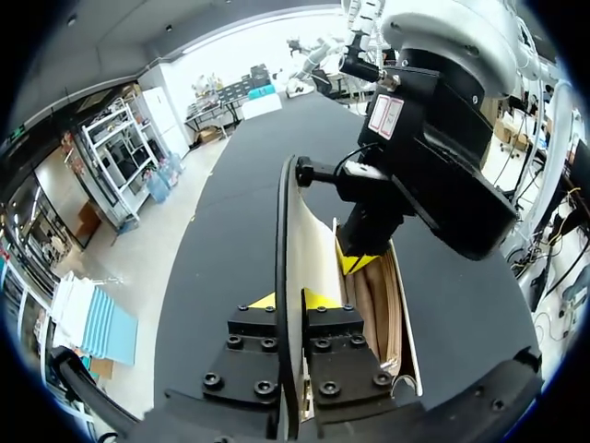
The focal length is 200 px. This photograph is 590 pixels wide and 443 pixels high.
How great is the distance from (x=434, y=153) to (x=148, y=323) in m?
1.856

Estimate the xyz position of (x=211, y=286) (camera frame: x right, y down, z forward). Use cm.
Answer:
(-16.3, 13.0, 34.3)

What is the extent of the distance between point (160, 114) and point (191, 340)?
15.912ft

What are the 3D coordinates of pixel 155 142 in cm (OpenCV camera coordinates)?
(-292.8, -162.8, 309.5)

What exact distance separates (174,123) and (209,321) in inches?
201.53

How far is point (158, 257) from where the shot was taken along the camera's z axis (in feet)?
5.507

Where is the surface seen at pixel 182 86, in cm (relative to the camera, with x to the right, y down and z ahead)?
(-313.7, -372.4, 380.3)

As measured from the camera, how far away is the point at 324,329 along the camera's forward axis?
7.8 cm

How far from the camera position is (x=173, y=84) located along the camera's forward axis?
3477 millimetres

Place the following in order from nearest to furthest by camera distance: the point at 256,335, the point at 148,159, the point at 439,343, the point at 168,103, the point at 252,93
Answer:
the point at 256,335
the point at 439,343
the point at 252,93
the point at 148,159
the point at 168,103

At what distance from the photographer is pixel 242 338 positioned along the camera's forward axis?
0.246 ft

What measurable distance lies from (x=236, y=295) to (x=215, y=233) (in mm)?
194

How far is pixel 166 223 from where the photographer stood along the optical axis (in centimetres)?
209.4

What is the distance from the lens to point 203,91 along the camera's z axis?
409.3 cm

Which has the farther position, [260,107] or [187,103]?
[187,103]

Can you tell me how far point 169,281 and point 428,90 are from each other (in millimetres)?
528

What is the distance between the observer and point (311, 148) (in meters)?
0.658

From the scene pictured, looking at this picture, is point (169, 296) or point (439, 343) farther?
point (169, 296)

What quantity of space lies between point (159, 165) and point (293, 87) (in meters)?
2.706

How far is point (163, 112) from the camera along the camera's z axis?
3288 millimetres

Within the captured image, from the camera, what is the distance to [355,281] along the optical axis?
22.6 centimetres

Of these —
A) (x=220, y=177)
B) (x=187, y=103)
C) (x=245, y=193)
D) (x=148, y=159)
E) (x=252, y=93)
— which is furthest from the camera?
(x=187, y=103)
